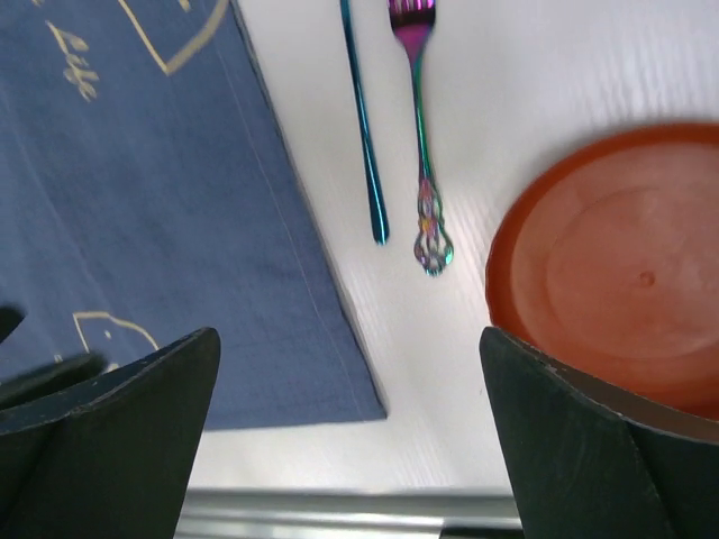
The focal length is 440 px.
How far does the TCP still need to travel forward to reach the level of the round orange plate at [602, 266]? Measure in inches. 3.4 in
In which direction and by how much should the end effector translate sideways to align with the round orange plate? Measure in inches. 5.7 in right
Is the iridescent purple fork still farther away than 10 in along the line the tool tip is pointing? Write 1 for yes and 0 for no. 0
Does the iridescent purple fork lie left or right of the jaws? right
